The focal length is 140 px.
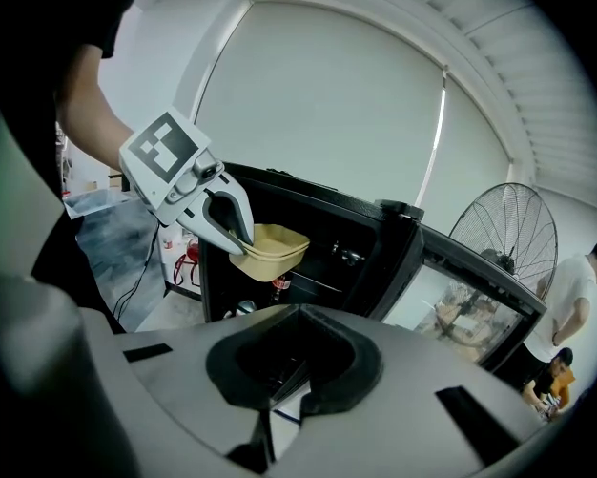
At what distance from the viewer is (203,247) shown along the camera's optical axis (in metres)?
0.311

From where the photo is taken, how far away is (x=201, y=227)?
16.1 centimetres

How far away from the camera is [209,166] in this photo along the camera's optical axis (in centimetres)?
13.5

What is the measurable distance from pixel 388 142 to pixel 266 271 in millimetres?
1140

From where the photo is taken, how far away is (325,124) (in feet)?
2.461

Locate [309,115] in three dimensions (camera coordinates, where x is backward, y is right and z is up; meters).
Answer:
(-0.729, 0.067, 0.763)

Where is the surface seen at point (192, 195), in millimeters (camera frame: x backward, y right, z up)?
(-147, -128, 52)

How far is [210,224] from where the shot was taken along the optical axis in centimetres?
16.8

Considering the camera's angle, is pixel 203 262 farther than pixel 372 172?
No

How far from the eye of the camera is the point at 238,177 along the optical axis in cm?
23.6

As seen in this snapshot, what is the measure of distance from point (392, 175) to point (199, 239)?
116.8 centimetres

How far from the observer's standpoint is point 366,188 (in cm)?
91.3

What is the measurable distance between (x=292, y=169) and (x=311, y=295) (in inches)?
29.09

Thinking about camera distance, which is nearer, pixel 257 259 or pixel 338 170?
pixel 257 259

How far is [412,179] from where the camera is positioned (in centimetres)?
88.0

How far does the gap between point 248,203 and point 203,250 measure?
0.207m

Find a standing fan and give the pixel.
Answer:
[504, 233]
